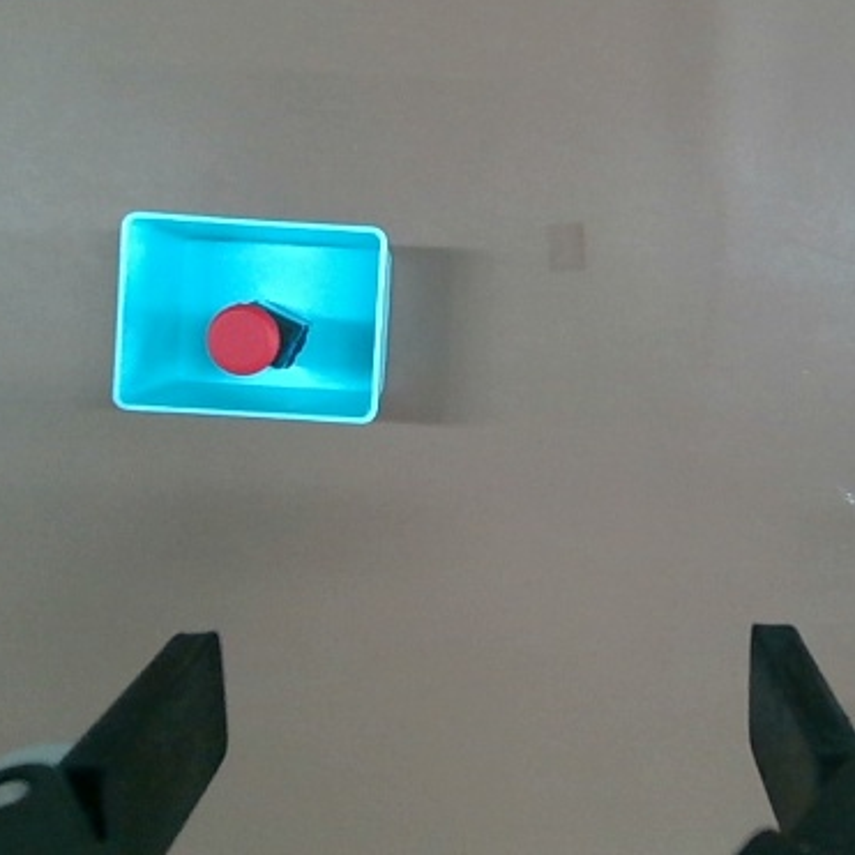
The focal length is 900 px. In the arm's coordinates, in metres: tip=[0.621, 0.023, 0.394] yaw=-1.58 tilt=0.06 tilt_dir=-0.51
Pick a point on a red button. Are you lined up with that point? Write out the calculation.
Red button: at (243, 330)
Where the gripper would land: (514, 391)
Gap right in the picture ≈ -0.143 m
Gap up in the picture ≈ 0.046 m
Picture right, in the arm's axes = (cos(yaw), sin(yaw)) = (cos(-1.58), sin(-1.58)) = (-0.009, -1.000)
Picture up, in the arm's axes = (-sin(yaw), cos(yaw)) = (1.000, -0.009)
Move = gap right × picture right + gap up × picture up = -0.143 × (-0.009, -1.000) + 0.046 × (1.000, -0.009) = (0.047, 0.143) m
New position = tip + move = (0.621, 0.023) + (0.047, 0.143) = (0.668, 0.166) m
Length of the move = √(0.047² + 0.143²) = 0.151 m
Lined up (within 0.02 m)? 0.151 ≥ 0.02, so no
